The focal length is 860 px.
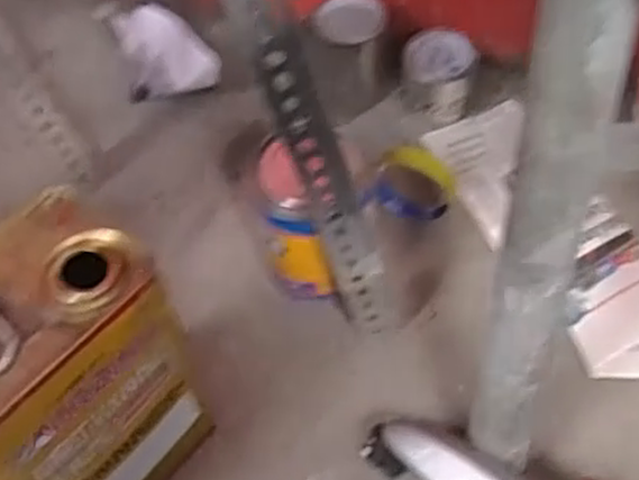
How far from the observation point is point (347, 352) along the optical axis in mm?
763

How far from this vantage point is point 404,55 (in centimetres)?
90.5

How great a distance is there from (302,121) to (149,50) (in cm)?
40.8

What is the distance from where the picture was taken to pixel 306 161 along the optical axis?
61.5 centimetres

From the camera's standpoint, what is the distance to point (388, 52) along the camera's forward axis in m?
0.924

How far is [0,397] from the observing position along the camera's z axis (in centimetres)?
48.5

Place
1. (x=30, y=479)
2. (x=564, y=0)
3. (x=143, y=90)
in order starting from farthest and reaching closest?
(x=143, y=90), (x=30, y=479), (x=564, y=0)

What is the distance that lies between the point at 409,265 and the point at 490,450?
207 millimetres

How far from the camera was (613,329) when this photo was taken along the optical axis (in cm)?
75.8

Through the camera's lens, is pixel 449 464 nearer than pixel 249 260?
Yes

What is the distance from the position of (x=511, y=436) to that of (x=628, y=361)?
159mm

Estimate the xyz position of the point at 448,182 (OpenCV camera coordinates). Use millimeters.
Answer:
(125, -56, 825)

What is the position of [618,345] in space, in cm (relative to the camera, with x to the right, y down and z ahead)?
(26.2, 9.2, 74.7)

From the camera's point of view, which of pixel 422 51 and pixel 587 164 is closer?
pixel 587 164

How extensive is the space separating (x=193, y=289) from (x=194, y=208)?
9.3cm

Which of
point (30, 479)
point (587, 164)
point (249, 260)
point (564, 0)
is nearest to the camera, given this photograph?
point (564, 0)

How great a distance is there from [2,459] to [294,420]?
0.939ft

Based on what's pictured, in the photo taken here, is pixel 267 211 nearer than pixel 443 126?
Yes

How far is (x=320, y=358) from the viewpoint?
766 millimetres

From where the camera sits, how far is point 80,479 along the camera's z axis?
58.3 cm

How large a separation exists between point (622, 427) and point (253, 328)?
1.091ft

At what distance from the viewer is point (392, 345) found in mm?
764

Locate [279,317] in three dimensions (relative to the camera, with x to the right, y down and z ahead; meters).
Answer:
(-0.037, 0.071, 0.795)
